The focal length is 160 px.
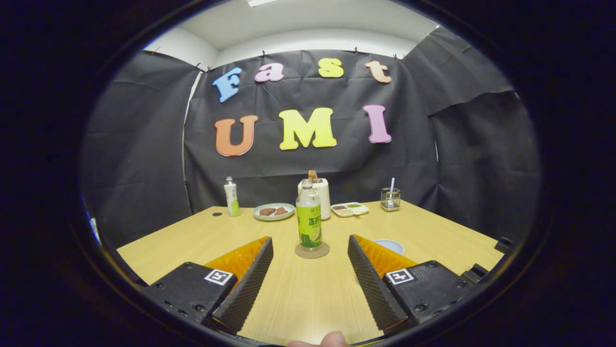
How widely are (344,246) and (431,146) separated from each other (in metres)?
1.006

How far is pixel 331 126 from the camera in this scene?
34.39 inches

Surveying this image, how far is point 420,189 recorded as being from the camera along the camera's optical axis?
34.75 inches

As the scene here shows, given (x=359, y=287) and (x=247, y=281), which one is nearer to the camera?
(x=247, y=281)

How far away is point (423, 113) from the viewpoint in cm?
82.7

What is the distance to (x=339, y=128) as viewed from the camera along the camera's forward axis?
878 millimetres

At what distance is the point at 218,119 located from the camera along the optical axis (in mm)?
860

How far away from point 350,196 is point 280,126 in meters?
0.646

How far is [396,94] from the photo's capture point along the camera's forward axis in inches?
32.62

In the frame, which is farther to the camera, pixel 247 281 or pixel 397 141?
pixel 397 141

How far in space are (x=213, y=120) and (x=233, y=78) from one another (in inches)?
16.43

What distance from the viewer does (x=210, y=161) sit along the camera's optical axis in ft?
2.856

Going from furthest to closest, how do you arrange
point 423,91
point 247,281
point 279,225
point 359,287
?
point 423,91, point 279,225, point 359,287, point 247,281

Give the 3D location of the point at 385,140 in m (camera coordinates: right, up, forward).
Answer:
(0.465, 0.262, 0.883)

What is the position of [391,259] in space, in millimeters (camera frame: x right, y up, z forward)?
(60, -72, 89)

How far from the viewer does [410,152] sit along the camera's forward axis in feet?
2.887

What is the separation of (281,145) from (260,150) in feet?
0.455
